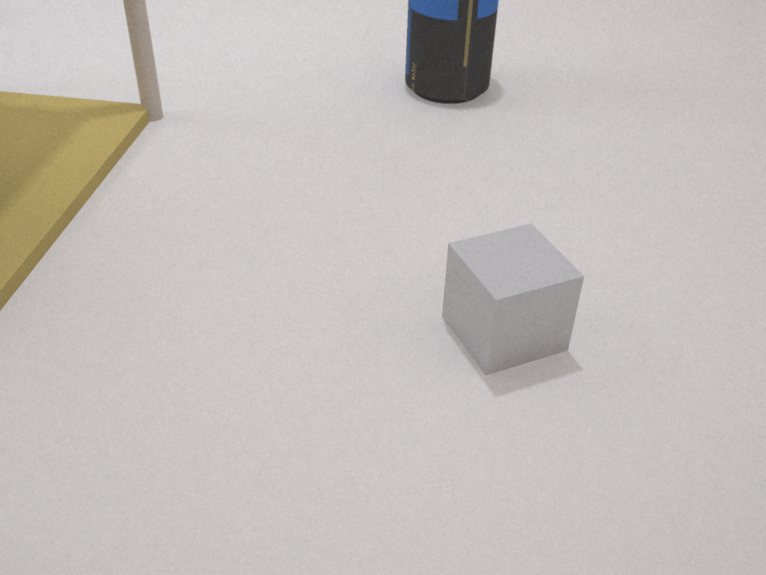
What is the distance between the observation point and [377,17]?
30.64 inches

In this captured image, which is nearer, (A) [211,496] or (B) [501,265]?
(A) [211,496]

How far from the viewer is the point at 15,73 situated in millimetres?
666

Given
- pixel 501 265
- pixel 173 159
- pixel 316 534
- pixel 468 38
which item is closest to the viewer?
pixel 316 534

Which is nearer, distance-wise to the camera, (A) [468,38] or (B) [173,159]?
(B) [173,159]

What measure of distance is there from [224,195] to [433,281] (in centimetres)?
15.5

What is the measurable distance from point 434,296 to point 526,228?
6.5 cm

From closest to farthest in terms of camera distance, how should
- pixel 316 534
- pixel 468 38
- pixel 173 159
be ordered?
pixel 316 534
pixel 173 159
pixel 468 38

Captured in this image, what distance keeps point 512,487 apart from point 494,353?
7.0 cm

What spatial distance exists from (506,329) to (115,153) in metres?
0.31

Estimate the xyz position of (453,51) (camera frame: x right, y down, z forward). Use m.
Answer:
(0.052, -0.172, 0.609)

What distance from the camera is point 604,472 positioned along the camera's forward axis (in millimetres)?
365

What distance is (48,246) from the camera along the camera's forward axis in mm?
484

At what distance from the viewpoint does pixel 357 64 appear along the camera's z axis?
27.39 inches

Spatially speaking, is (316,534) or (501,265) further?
(501,265)

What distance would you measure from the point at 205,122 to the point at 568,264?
0.32 m

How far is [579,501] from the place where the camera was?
1.158ft

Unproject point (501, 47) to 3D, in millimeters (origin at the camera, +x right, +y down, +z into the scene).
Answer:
(104, -209, 730)

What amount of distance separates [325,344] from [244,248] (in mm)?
96

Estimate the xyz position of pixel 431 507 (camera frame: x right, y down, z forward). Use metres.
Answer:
(0.020, 0.092, 0.349)

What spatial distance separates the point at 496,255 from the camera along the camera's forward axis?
0.41 metres

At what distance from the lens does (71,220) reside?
1.663 ft

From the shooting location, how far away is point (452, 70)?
24.36 inches
